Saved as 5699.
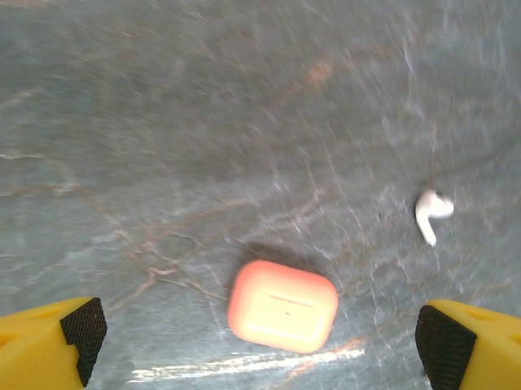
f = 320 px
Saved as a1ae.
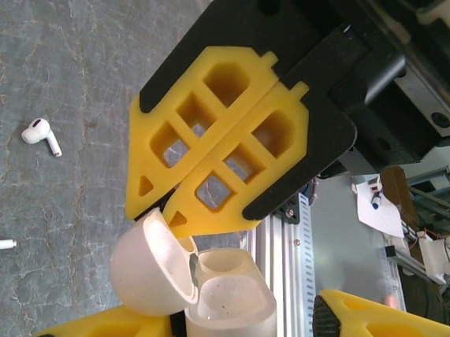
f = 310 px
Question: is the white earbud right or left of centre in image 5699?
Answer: Right

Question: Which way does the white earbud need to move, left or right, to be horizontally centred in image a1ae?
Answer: Right

